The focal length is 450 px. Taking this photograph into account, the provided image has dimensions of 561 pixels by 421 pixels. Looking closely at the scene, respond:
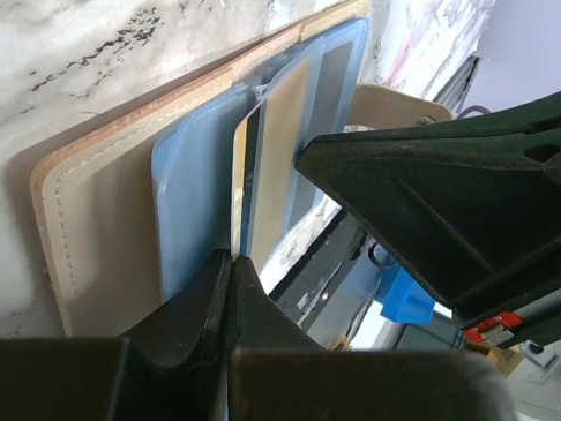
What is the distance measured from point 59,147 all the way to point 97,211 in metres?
0.016

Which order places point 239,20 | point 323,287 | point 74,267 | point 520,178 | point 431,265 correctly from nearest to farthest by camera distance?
point 74,267
point 239,20
point 520,178
point 431,265
point 323,287

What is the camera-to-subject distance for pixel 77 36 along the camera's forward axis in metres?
0.076

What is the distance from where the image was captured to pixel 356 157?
0.167 m

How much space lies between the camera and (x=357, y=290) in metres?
0.643

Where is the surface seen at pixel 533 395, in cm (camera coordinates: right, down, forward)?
(43.6, 31.9, 80.6)

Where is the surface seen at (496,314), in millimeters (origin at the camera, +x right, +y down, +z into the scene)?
(75, 36, 162)

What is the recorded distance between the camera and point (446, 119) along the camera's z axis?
0.673ft

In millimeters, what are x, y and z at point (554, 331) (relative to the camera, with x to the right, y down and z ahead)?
(91, 40, 156)

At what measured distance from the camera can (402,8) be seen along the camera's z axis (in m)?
0.245

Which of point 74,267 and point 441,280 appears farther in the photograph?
point 441,280

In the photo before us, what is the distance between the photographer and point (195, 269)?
130mm

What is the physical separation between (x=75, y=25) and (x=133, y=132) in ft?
0.076

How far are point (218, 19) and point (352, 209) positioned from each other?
0.313 ft

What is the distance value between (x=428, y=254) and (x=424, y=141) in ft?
0.144

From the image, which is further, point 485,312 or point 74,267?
point 485,312

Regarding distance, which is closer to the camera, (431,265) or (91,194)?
(91,194)

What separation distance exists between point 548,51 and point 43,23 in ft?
2.404

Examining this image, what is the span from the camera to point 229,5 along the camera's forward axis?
11.0 cm

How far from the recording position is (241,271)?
0.124 m

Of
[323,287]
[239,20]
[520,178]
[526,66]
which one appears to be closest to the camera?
[239,20]

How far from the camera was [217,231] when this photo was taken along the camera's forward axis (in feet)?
0.451

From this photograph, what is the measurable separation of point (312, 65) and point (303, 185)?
0.060 metres
